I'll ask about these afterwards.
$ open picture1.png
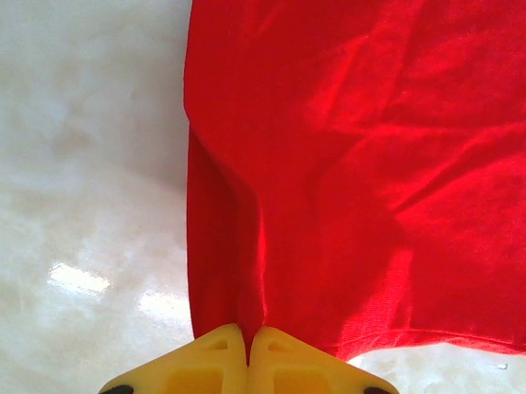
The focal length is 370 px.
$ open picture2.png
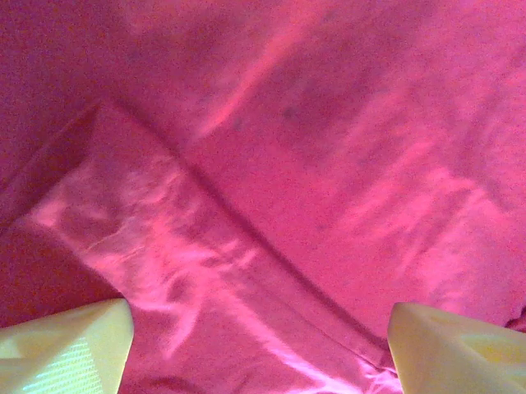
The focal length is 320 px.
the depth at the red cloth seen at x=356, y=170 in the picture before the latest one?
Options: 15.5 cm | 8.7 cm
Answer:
15.5 cm
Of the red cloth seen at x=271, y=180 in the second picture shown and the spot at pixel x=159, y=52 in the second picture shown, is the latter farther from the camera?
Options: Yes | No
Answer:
No
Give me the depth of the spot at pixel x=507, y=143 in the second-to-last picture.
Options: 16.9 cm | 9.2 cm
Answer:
16.9 cm
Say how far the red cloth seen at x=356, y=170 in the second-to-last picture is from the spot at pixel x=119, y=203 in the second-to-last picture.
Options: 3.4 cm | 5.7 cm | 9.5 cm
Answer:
9.5 cm
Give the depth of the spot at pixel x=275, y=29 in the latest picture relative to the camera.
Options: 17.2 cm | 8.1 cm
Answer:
8.1 cm
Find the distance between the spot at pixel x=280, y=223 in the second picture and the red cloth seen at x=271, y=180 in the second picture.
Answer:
1.8 cm
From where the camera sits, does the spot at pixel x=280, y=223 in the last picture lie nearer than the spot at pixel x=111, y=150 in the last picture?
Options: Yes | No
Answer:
No
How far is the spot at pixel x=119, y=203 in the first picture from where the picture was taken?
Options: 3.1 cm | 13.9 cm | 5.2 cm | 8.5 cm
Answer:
13.9 cm
